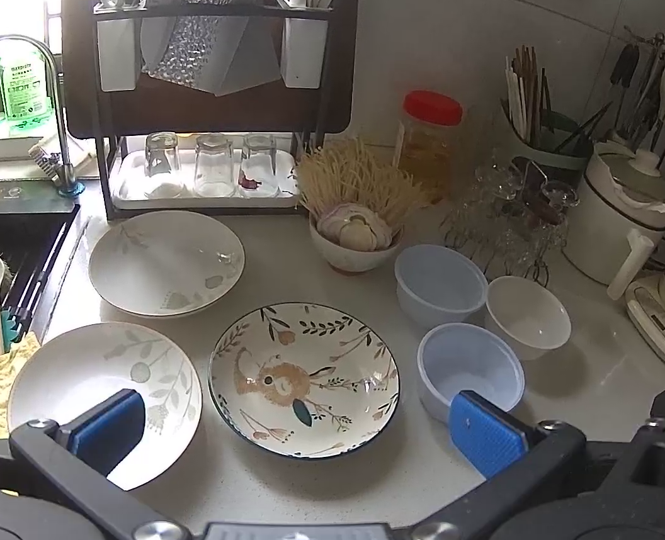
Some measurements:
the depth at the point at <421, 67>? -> That's 69.4 cm.
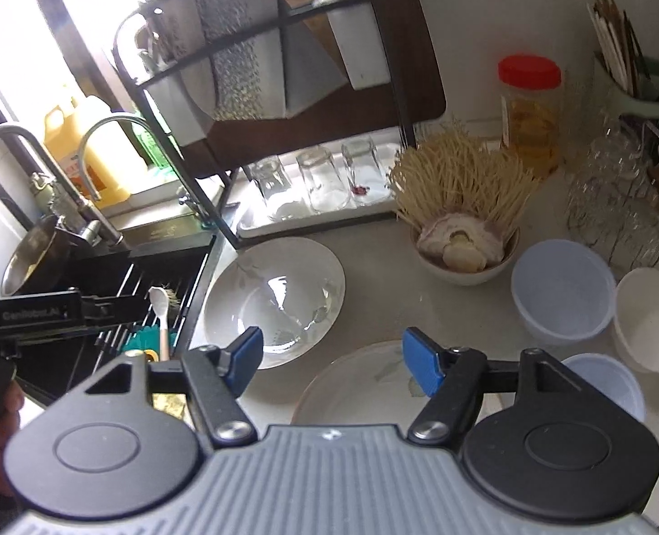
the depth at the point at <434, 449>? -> That's 5.1 cm.
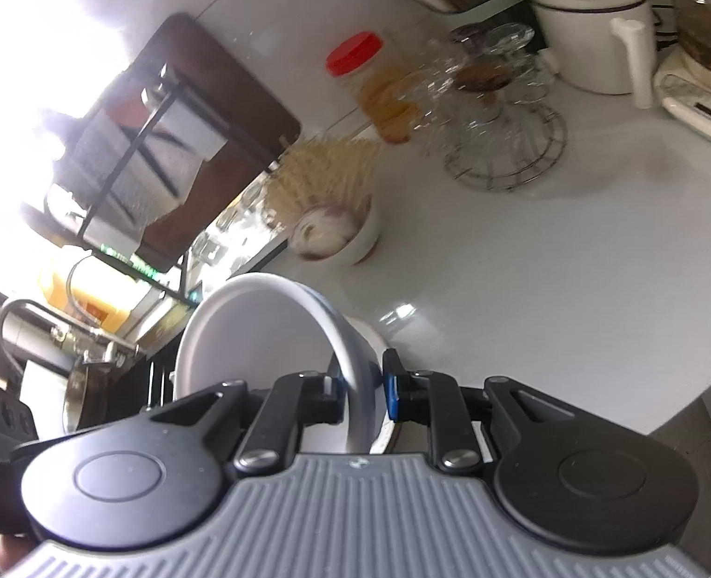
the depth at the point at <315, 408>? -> That's 9.5 cm.
